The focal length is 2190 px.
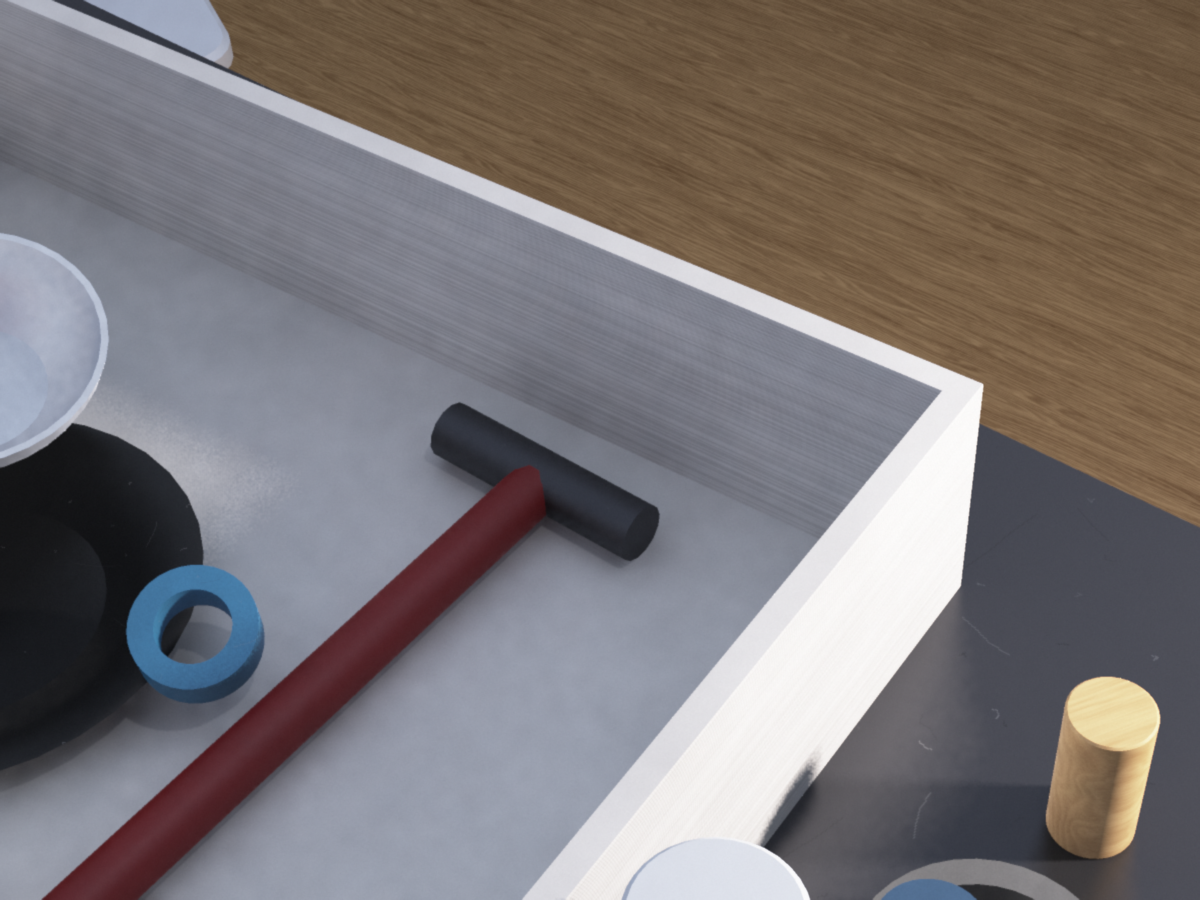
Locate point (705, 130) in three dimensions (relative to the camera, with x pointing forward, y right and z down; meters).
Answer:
(2.688, 0.130, -0.393)

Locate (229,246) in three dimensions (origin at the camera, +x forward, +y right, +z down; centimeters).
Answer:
(109.6, -18.6, -10.2)

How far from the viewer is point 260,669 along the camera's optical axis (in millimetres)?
921

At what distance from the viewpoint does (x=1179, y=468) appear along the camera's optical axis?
7.389 ft

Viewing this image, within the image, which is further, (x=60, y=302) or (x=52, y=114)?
(x=52, y=114)

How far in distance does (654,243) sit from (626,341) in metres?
1.60

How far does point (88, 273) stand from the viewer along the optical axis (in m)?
1.11

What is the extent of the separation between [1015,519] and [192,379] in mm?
394

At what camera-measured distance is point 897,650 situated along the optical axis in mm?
900

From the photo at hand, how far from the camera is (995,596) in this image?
93.6 cm

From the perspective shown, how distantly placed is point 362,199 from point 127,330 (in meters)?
0.15

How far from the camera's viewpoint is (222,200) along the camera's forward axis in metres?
1.07

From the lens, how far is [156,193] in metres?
1.10

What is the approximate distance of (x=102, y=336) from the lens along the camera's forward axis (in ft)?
2.98

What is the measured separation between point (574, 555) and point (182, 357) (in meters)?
0.23

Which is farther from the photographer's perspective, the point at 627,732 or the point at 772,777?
the point at 627,732

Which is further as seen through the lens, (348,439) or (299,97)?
(299,97)
